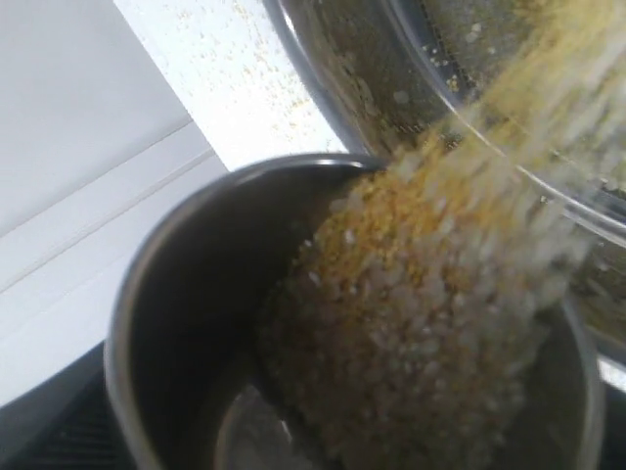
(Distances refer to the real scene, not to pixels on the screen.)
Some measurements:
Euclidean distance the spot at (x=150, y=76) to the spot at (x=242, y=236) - 0.807 m
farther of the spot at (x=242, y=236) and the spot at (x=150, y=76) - the spot at (x=150, y=76)
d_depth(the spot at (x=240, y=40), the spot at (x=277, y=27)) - 0.127 m
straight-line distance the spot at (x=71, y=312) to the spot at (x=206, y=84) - 0.547 m
